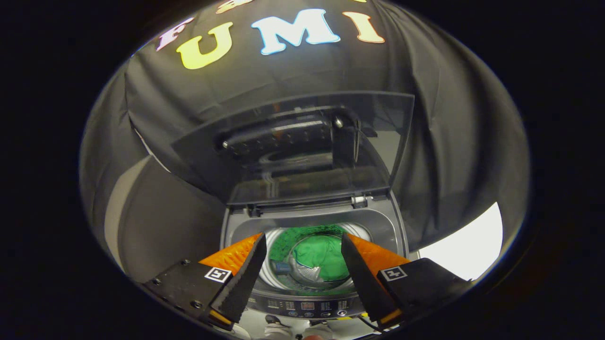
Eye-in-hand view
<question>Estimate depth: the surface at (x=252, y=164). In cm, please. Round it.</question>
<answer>It's about 23 centimeters away.</answer>
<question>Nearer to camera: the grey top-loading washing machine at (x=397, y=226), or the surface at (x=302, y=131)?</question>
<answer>The closer one is the surface at (x=302, y=131).</answer>
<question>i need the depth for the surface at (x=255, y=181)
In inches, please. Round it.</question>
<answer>It's roughly 10 inches from the lens.</answer>
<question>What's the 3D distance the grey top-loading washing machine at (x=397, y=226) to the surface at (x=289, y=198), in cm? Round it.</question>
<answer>Straight line: 23 centimeters.</answer>
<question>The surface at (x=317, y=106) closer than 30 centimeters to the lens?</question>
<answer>Yep.</answer>
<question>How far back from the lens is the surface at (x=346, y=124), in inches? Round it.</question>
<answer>Roughly 7 inches from the viewpoint.</answer>
